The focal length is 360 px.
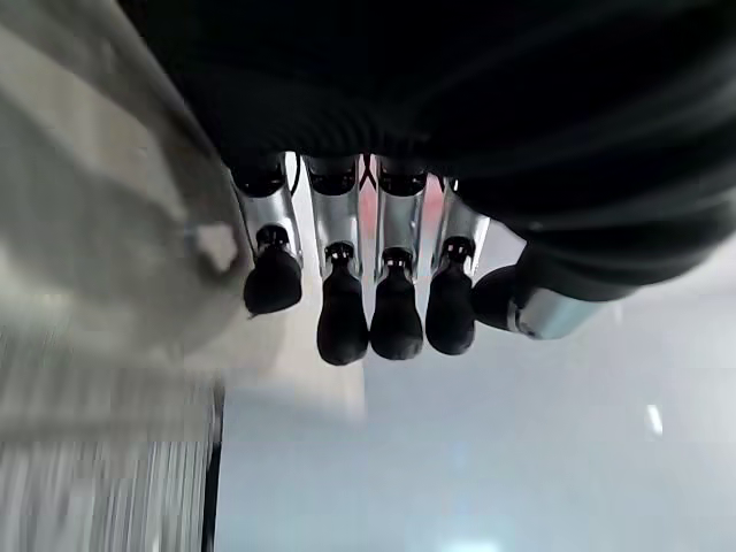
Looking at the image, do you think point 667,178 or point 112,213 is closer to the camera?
point 667,178

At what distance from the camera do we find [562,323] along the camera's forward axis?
3.57 inches

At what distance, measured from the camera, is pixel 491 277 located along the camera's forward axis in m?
0.111

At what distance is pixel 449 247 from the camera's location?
0.129m

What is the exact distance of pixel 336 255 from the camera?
13.4cm

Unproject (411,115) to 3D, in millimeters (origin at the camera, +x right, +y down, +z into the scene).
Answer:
(6, -30, 60)

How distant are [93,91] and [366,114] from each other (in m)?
0.065

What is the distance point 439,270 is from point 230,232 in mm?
80

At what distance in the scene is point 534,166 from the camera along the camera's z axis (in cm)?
5.7

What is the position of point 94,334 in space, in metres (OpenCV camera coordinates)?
(-0.079, 0.011, 0.102)

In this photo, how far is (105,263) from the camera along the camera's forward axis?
3.79 inches

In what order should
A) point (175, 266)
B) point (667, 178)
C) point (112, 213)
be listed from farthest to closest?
point (175, 266), point (112, 213), point (667, 178)

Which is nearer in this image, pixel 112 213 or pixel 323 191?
pixel 112 213

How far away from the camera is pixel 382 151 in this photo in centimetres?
7.4

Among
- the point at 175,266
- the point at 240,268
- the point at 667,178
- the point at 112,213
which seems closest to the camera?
the point at 667,178

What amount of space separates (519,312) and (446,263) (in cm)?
3.8

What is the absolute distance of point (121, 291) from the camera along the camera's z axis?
0.104 meters

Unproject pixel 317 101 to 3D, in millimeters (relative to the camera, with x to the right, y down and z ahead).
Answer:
(-10, -35, 65)

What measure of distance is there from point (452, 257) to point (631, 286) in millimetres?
61

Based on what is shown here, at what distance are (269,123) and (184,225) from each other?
0.060m

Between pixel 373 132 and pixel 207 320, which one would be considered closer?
pixel 373 132

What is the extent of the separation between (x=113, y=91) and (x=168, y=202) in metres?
0.030

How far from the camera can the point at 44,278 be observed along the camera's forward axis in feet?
0.271
